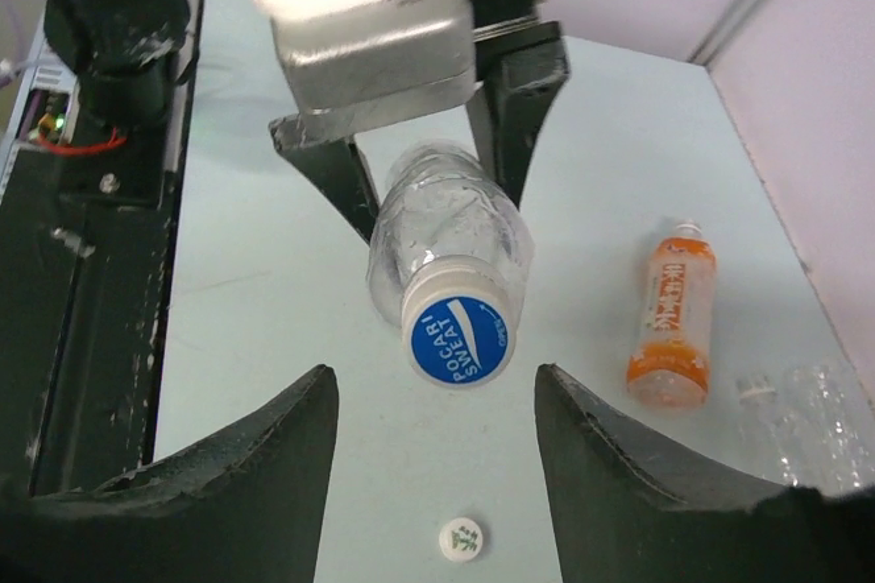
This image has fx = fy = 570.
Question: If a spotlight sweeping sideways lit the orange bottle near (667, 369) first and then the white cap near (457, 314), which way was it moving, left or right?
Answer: left

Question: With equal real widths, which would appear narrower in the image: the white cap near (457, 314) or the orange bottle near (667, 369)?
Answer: the orange bottle

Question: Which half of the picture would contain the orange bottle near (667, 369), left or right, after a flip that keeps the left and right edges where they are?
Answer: right

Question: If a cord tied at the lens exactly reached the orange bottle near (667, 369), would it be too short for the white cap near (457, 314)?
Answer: no

